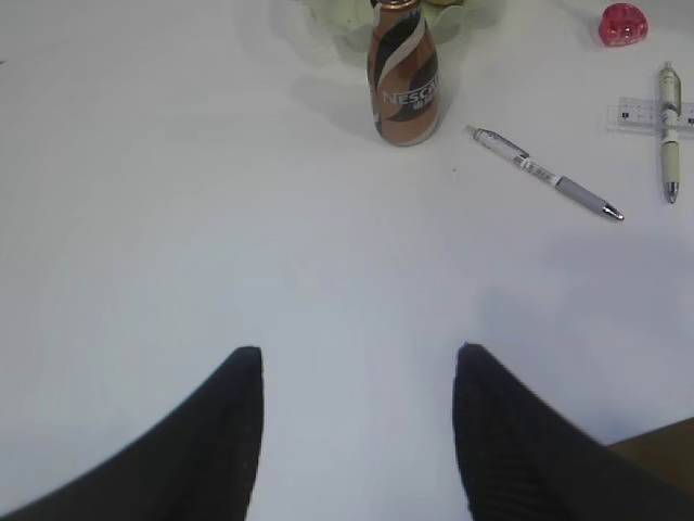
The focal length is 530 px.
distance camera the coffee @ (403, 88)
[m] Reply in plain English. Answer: The coffee @ (403, 88) lies at roughly 0.412 m from the camera.
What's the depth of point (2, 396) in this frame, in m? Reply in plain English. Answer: Seen from the camera, point (2, 396) lies at a depth of 0.416 m.
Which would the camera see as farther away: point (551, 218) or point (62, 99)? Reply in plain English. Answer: Between point (551, 218) and point (62, 99), the object deeper in the scene is point (62, 99).
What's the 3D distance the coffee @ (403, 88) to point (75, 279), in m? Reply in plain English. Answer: Point (75, 279) lies at a distance from the coffee @ (403, 88) of about 0.317 m.
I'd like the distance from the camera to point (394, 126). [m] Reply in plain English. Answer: From the viewpoint of this photo, point (394, 126) is 0.449 m away.
